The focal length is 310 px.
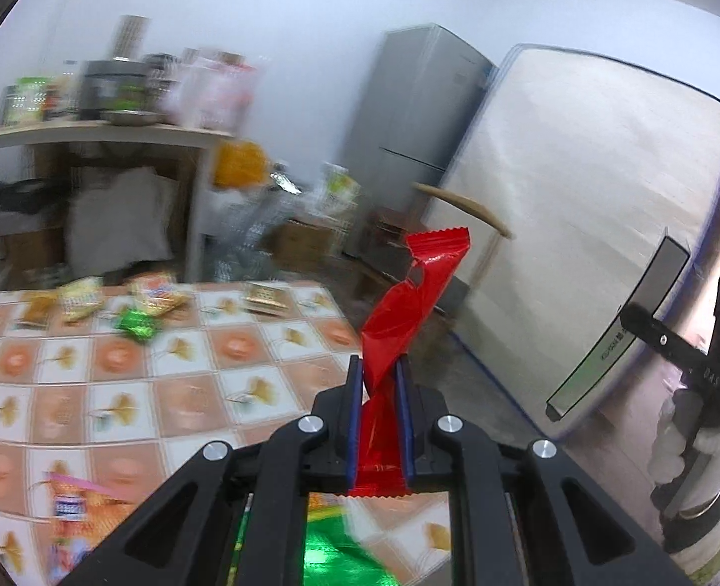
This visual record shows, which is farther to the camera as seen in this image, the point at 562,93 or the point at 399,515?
the point at 562,93

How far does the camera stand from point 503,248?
4.614ft

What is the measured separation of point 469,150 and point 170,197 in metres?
1.66

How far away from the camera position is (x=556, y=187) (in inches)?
46.17

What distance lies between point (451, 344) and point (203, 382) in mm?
1381

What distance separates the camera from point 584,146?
1038 millimetres

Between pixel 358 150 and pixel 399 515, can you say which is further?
pixel 358 150

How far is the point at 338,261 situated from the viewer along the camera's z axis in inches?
74.77

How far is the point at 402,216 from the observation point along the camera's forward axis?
163.6 centimetres

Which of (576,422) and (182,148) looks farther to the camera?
(182,148)

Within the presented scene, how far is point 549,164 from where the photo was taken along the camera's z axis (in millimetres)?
1199

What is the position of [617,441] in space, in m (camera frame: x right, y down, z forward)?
(1.557, 0.915, 1.208)

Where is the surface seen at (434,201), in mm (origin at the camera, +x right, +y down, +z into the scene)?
(460, -570, 1824)

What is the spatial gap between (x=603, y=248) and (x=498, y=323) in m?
0.64

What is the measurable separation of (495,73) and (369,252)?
1577 millimetres

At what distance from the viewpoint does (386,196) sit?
5.963 feet

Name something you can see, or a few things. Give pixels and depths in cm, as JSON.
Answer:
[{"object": "twisted shiny red wrapper", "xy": [414, 296], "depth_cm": 11.5}]

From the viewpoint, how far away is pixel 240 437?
33.1 cm
